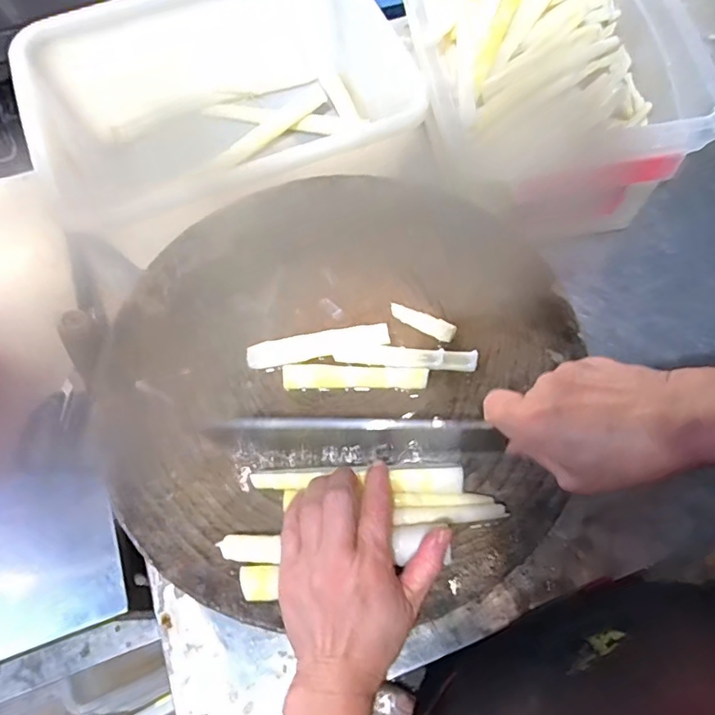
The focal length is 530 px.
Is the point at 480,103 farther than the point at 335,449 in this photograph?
Yes

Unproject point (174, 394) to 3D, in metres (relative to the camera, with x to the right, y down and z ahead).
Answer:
(-0.149, 0.031, 0.442)

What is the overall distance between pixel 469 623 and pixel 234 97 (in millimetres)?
701

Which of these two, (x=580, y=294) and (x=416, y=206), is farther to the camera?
(x=580, y=294)

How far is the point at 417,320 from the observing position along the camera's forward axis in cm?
45.3

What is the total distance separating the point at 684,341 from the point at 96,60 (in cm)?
75.1

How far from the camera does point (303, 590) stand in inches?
12.91

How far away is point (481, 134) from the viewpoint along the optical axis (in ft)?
1.639

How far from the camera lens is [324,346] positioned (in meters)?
0.450

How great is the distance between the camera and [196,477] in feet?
1.356

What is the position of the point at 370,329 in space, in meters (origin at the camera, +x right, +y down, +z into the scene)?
(0.012, -0.023, 0.455)

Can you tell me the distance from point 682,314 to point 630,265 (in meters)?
0.081

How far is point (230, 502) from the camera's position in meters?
0.405

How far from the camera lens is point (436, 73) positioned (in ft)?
1.654

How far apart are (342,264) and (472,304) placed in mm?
122

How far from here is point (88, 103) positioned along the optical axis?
2.213ft

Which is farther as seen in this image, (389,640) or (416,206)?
(416,206)

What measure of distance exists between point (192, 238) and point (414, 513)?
323mm

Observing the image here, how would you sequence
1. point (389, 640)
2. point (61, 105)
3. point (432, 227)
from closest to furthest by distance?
point (389, 640)
point (432, 227)
point (61, 105)

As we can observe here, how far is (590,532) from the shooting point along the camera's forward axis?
1.572 ft

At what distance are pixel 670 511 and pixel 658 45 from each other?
1.535 feet

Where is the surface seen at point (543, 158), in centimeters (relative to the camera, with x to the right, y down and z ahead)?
(16.9, -17.9, 48.0)

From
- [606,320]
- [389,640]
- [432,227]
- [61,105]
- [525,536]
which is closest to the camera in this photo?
[389,640]
